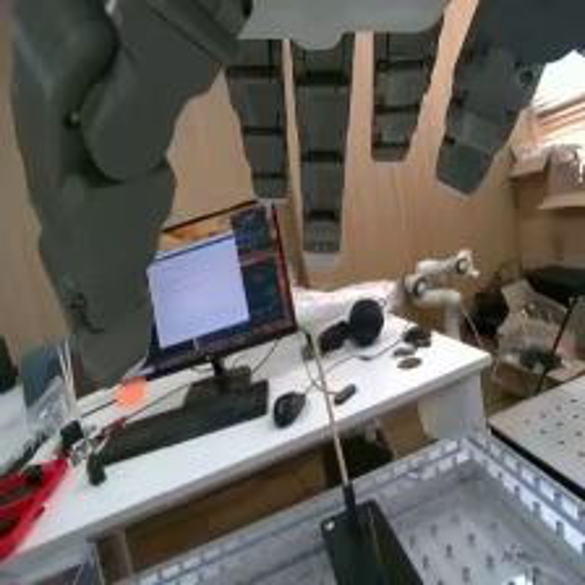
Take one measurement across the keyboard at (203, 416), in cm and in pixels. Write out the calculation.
Real size ≈ 42.9 cm
Endpoints: (103, 448), (268, 396)
Size in pixels = √((268 − 103)² + (448 − 396)²) = 173 px
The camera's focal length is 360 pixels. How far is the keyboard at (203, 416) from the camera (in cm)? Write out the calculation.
Distance from the camera = focal length × real size / size in pixels = 360 × 42.9 / 173 = 89.3 cm
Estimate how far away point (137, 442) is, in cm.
87.2
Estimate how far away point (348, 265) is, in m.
2.788
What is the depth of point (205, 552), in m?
0.418
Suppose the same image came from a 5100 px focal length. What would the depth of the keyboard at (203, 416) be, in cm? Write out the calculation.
Distance from the camera = focal length × real size / size in pixels = 5100 × 42.9 / 173 = 1264.7 cm
